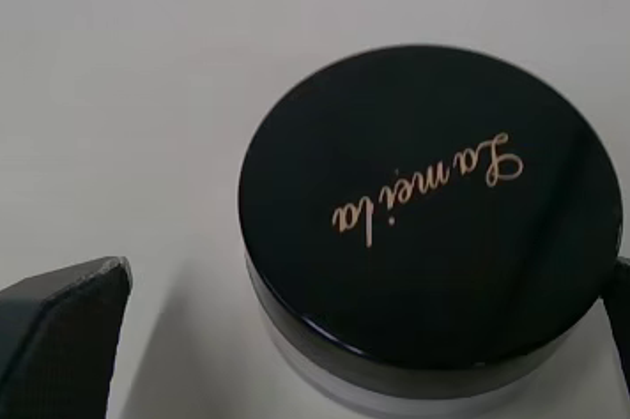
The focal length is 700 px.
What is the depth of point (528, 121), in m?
0.090
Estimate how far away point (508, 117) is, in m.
0.091
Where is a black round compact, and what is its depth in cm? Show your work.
Location: (432, 211)
Endpoints: (289, 92), (548, 351)
Apparent span = √((548 - 289)² + (351 - 92)²) = 366 px
Physical span ≈ 4.7 cm
Distance from the camera = focal length · physical span / apparent span = 700 · 4.7 / 366 = 9.0 cm
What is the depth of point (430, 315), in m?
0.082
